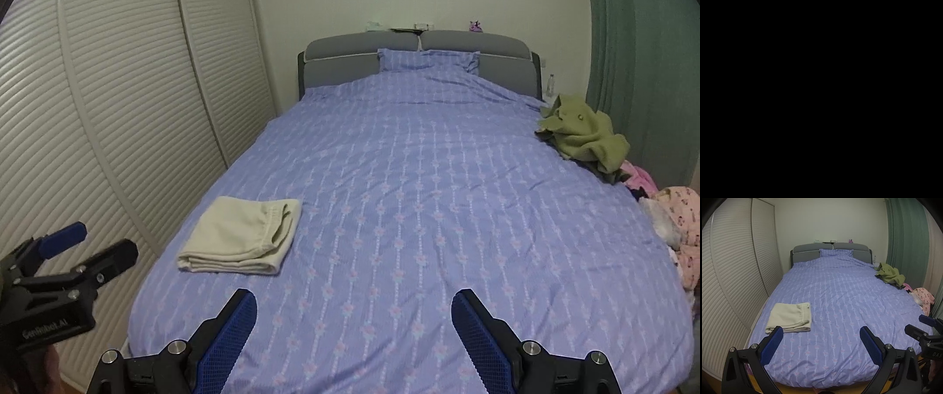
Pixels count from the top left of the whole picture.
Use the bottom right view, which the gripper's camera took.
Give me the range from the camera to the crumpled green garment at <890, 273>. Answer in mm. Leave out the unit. 1018
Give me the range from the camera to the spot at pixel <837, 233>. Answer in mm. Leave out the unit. 1765
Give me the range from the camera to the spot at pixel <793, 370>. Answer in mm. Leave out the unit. 377
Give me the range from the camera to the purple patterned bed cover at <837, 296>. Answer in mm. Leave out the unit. 813
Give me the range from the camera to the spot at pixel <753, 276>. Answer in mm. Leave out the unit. 1210
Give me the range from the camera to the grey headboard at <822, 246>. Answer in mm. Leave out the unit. 1780
